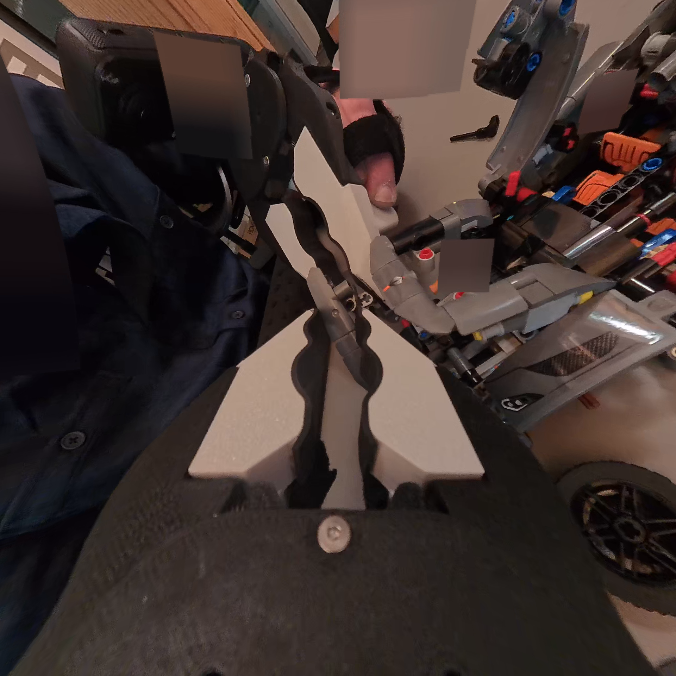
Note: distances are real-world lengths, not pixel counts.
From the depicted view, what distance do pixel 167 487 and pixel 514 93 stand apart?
0.628 ft

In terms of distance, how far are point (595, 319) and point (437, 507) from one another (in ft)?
0.285

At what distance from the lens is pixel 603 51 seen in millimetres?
115

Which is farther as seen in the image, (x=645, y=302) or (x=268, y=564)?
(x=645, y=302)

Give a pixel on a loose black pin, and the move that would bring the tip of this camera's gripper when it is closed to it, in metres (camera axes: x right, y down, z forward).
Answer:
(485,132), offset (0.113, -0.144, 0.066)

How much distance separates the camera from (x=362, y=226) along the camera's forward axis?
0.482 ft

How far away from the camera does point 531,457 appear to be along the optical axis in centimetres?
6.7

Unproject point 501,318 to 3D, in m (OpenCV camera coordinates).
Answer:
(0.057, -0.007, 0.099)

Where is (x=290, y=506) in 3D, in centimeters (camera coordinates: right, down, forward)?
(-3.3, 11.8, 19.9)

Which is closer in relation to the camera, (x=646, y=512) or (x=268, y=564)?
(x=268, y=564)

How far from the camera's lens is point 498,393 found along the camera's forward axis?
0.368ft

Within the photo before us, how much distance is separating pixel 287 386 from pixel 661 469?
0.463 feet

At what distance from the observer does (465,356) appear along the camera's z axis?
122mm

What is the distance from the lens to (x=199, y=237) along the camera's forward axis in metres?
0.333

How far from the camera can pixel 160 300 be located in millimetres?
291

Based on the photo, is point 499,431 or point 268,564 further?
point 499,431

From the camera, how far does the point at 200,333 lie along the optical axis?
0.985ft

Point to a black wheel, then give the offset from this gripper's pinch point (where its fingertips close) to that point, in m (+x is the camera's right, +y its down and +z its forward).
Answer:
[627, 530], offset (0.100, 0.082, -0.054)

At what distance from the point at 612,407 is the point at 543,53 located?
0.149 metres
